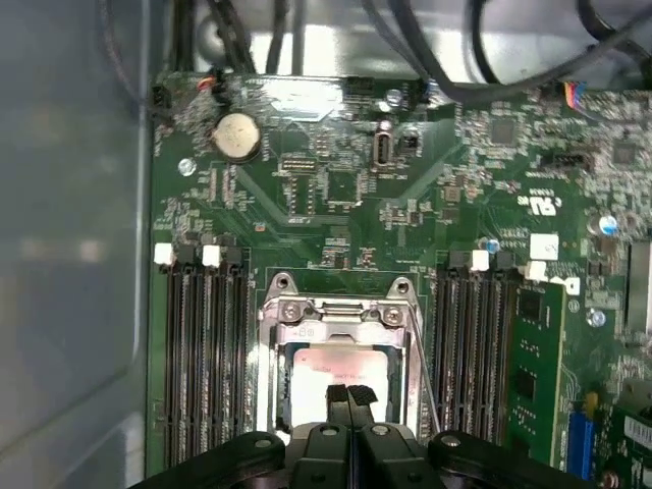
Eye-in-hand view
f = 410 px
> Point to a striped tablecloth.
I can't tell, because I don't see any striped tablecloth.
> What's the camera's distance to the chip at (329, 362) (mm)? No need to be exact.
182 mm
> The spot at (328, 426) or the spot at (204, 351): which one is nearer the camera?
the spot at (328, 426)
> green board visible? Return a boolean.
true
